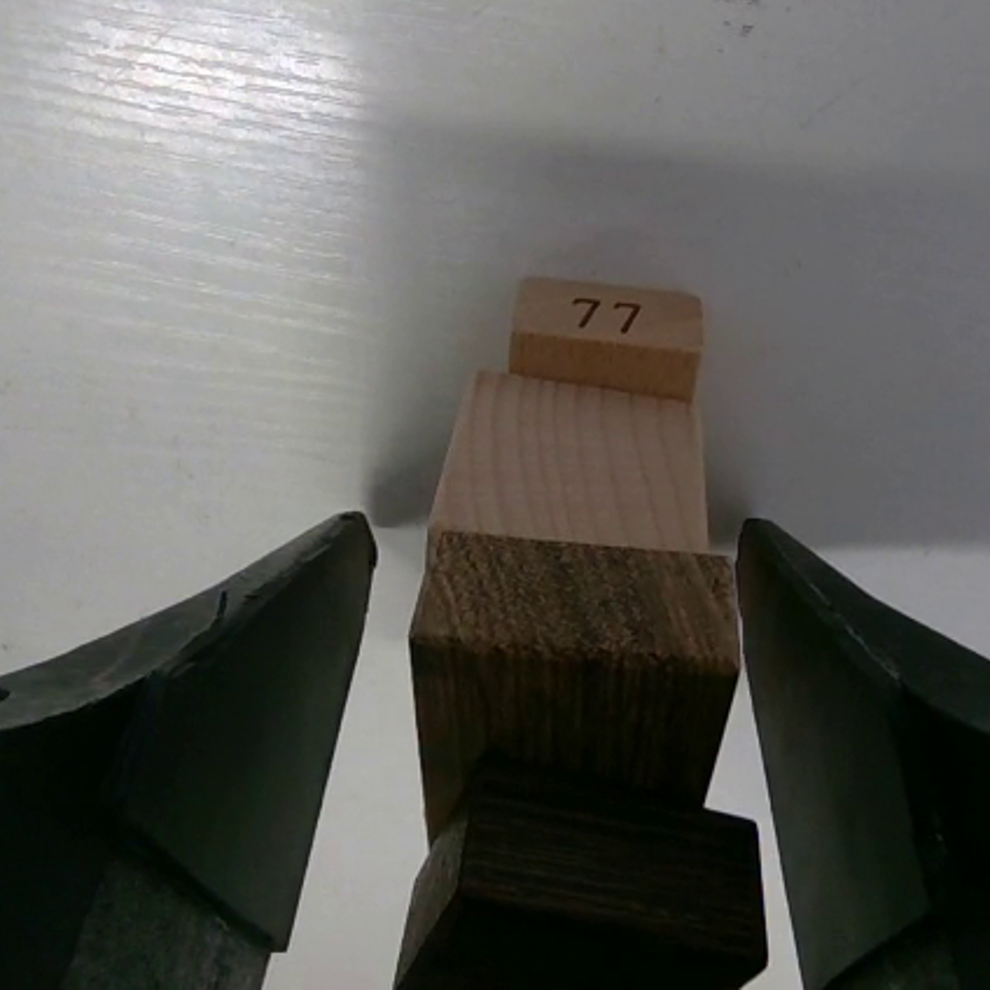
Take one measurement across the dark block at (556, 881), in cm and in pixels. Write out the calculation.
Real size ≈ 3.4 cm
Endpoints: (416, 881), (760, 881)
Size in the image = 760 - 416 = 344 px
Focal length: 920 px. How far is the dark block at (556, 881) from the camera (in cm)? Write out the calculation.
Depth = focal length * real size / size in the image = 920 * 3.4 / 344 = 9.1 cm
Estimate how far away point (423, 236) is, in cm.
12.1
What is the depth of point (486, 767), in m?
0.09
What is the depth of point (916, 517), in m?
0.15
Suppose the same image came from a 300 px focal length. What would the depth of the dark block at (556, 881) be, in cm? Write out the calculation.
Depth = focal length * real size / size in the image = 300 * 3.4 / 344 = 3.0 cm
